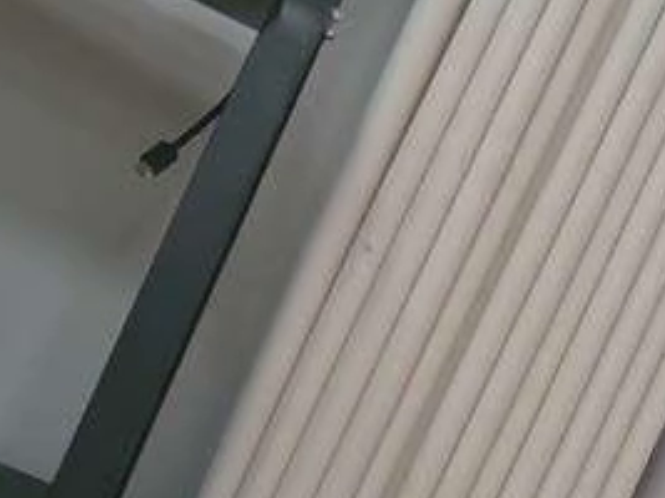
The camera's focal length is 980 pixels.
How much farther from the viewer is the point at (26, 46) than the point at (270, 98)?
301 mm
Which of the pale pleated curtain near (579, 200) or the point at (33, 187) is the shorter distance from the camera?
the pale pleated curtain near (579, 200)
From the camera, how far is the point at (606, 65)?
780 mm
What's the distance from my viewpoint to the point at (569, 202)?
779 mm
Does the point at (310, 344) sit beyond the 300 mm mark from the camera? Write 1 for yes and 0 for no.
1
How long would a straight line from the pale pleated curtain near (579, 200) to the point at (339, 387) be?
241 mm
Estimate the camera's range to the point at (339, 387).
755 mm
